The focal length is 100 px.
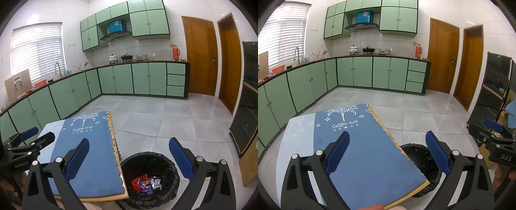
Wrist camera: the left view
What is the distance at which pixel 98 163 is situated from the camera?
32.3cm

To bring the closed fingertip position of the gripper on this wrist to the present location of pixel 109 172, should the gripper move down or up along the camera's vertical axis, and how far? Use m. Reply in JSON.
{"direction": "down", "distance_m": 0.177}

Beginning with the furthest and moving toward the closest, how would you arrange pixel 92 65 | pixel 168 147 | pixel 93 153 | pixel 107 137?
pixel 92 65 > pixel 168 147 > pixel 107 137 > pixel 93 153

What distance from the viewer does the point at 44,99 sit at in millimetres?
1169

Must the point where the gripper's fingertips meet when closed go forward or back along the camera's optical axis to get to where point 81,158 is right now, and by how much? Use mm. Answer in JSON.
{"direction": "back", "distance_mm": 41}

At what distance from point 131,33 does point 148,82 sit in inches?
48.93

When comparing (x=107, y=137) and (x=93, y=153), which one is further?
(x=107, y=137)

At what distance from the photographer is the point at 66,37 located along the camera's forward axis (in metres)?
1.653

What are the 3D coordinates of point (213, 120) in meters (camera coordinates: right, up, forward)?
(1.325, -0.166, 1.121)

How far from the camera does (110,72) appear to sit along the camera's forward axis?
2210 mm

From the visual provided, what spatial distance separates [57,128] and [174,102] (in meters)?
1.906

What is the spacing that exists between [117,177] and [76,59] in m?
2.840

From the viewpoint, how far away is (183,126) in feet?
3.804

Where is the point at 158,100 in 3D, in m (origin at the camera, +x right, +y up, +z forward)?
(0.613, 0.211, 1.979)

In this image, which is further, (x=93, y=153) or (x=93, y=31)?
(x=93, y=31)

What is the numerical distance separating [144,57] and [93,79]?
1314 millimetres

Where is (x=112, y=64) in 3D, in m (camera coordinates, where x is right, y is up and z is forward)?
(-0.365, 1.059, 2.095)

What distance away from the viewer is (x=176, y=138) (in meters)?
1.004

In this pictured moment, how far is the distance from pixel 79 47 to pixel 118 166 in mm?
3023

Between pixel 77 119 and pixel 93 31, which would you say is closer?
pixel 77 119

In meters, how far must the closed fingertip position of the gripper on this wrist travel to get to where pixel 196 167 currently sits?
0.091

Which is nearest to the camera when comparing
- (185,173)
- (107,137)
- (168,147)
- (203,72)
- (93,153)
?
(185,173)

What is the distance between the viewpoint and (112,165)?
313 mm

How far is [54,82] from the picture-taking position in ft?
4.321

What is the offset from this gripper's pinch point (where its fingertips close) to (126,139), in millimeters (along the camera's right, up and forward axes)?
(-26, -299, 992)

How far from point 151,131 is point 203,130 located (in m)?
0.734

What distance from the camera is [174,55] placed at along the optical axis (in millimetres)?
1626
